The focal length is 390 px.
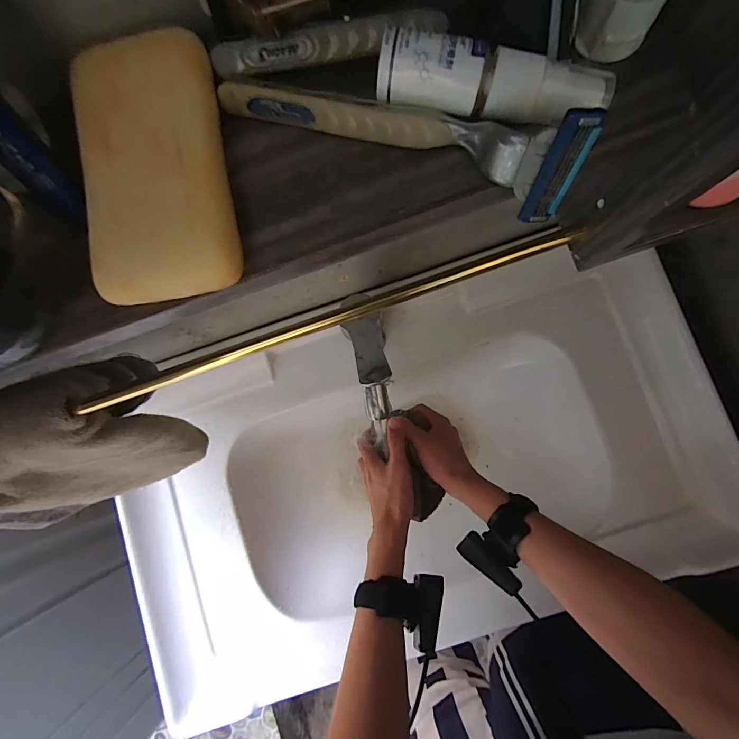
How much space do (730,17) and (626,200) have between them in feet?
0.246

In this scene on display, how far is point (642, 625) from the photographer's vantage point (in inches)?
11.88

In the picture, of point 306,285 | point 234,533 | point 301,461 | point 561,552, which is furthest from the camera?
point 301,461

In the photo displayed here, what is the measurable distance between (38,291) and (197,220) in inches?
2.49

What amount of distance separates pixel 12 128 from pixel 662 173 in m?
0.238

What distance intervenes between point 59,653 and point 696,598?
3.375ft

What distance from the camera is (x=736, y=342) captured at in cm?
51.9

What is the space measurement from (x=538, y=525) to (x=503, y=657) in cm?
29.4

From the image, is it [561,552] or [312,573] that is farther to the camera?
[312,573]

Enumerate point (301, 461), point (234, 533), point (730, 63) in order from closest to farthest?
point (730, 63) → point (234, 533) → point (301, 461)

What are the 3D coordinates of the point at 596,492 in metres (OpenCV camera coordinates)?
(0.315, 0.171, 0.539)

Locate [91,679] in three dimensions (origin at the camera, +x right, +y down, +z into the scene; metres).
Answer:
(-0.468, 0.521, 0.653)

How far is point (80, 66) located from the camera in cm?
13.7

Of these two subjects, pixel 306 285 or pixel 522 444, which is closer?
pixel 306 285

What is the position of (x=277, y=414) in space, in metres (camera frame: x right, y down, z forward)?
(-0.143, 0.070, 0.605)

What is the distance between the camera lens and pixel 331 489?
25.39 inches

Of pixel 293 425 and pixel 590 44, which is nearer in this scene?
pixel 590 44

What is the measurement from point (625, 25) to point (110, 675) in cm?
100.9

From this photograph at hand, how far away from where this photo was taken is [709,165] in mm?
145

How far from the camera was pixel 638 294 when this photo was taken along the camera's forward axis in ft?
1.752

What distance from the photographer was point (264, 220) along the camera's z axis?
149 millimetres

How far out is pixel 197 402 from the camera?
555mm

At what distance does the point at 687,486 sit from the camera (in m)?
0.507
